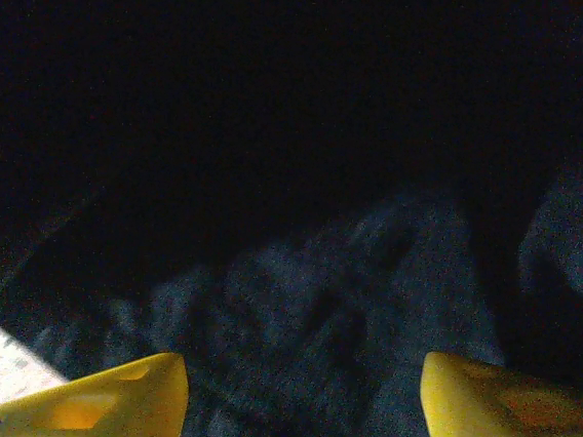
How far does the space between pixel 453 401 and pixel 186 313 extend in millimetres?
99

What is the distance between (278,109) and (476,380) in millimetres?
149

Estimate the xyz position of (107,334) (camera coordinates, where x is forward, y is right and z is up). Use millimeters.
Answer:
(145, -67, -42)

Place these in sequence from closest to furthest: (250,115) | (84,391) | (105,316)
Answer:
(84,391) → (105,316) → (250,115)

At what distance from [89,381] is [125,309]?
0.08 metres

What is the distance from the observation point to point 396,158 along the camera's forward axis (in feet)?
0.56

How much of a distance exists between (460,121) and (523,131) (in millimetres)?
26

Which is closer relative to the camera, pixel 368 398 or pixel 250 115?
pixel 368 398

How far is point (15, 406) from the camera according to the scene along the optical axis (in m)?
0.07

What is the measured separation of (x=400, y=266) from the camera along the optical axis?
0.474ft

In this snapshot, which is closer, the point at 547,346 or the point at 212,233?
the point at 547,346

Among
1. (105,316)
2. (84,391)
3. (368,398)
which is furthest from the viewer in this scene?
(105,316)

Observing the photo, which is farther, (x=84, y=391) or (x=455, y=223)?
(x=455, y=223)

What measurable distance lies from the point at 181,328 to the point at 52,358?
4.7cm

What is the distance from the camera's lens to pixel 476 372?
3.08 inches

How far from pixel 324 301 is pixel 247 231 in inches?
1.67

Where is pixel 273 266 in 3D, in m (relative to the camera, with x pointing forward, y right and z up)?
(0.152, -0.007, -0.018)

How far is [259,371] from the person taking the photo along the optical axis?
13.2 cm

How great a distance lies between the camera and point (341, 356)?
0.13m

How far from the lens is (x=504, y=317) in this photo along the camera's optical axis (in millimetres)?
130

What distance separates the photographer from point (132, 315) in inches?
5.82

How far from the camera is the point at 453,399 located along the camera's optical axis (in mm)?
74

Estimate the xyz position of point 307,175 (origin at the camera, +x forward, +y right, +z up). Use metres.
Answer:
(0.171, 0.007, 0.018)
